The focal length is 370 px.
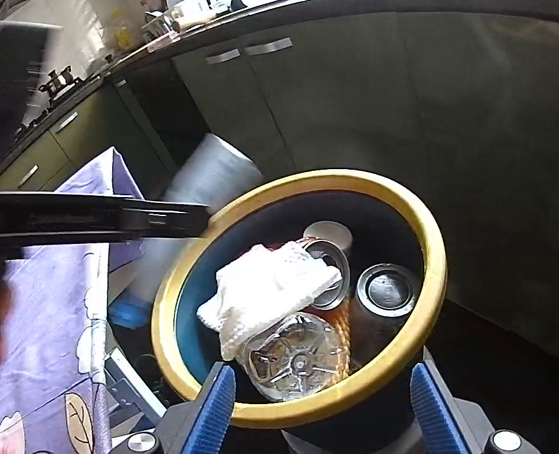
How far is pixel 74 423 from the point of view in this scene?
0.174 m

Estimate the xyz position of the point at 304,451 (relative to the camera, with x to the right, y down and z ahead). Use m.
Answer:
(0.025, 0.269, 0.382)

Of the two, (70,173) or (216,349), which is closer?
(216,349)

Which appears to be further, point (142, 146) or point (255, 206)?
point (142, 146)

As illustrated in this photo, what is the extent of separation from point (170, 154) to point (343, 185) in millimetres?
1580

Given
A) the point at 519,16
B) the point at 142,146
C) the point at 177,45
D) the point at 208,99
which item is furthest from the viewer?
the point at 142,146

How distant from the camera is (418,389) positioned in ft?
0.319

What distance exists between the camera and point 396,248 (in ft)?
0.973

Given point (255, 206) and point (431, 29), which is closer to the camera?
point (255, 206)

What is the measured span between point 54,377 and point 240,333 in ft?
0.486

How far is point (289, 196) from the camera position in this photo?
0.348 m

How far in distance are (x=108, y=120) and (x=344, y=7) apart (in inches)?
63.37

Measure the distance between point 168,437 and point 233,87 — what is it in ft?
2.943

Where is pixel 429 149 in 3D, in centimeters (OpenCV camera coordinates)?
(23.8, -13.2, 55.1)

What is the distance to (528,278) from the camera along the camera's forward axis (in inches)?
21.55

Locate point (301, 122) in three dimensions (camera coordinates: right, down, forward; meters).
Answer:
(0.044, -0.228, 0.774)

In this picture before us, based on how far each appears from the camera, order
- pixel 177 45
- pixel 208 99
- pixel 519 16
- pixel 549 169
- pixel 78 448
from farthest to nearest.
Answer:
pixel 208 99, pixel 177 45, pixel 549 169, pixel 519 16, pixel 78 448

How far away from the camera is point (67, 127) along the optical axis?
1.597m

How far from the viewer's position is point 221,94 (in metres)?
0.944

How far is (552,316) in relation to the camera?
0.547 metres

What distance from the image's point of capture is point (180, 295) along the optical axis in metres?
0.306

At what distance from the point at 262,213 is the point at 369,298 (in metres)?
0.136

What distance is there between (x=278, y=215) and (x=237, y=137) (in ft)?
2.509
